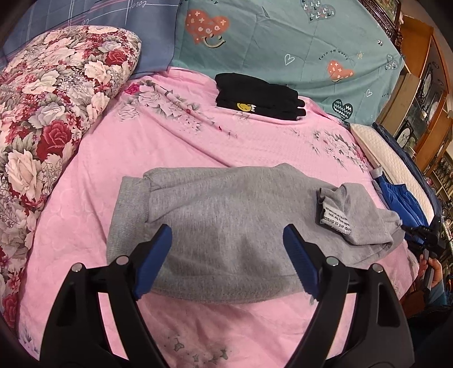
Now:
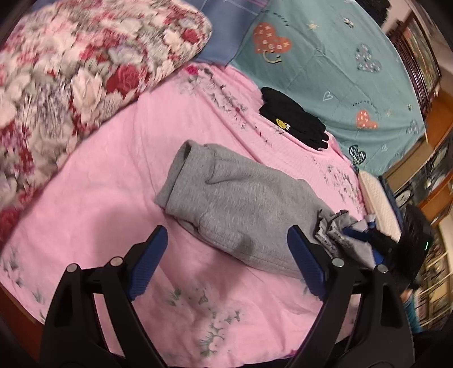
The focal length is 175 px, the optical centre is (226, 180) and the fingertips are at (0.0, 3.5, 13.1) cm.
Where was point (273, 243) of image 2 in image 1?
[252, 263]
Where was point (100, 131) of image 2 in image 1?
[52, 197]
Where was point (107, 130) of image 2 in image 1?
[58, 192]
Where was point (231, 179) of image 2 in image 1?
[175, 208]
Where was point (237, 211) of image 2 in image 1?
[194, 242]
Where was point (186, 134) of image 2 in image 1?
[132, 164]
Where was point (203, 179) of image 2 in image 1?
[140, 222]
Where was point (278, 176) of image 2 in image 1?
[241, 176]
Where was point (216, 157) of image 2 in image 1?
[152, 188]
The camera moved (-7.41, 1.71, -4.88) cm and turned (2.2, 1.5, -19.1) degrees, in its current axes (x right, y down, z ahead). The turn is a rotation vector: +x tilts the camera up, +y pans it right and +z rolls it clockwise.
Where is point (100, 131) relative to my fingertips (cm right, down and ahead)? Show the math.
In image 1: (52, 197)
Lens distortion: too large to triangulate
Depth by eye: about 20.6 cm
Right of the camera: about -19.2 cm
Down from the camera: about -7.4 cm
Offset = (right, down, depth) - fingertips = (-19.2, -7.4, 20.6) - (0.0, 3.5, 13.1) = (-19.2, -10.9, 7.5) cm
Would closing now pinch that exact spot? no
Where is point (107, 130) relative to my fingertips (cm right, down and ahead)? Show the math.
In image 1: (58, 192)
Lens distortion: too large to triangulate
Depth by eye: about 21.5 cm
Right of the camera: about -18.4 cm
Down from the camera: about -7.7 cm
Offset = (right, down, depth) - fingertips = (-18.4, -7.7, 21.5) - (0.0, 3.5, 13.1) = (-18.4, -11.2, 8.4) cm
Would closing now pinch that exact spot? no
